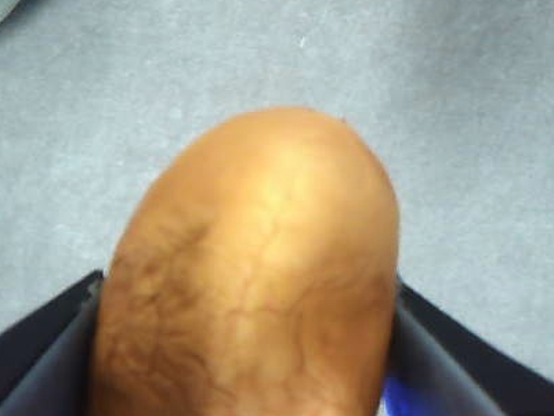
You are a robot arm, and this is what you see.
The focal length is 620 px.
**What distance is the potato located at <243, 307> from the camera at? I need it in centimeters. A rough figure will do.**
about 9 centimeters

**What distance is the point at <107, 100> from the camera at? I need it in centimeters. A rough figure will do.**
about 34 centimeters

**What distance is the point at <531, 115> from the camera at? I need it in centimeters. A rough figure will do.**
about 32 centimeters

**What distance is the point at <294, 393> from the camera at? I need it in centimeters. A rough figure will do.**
about 9 centimeters

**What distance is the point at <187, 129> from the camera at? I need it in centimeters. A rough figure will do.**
about 34 centimeters

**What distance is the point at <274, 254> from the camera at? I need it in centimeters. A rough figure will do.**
about 9 centimeters

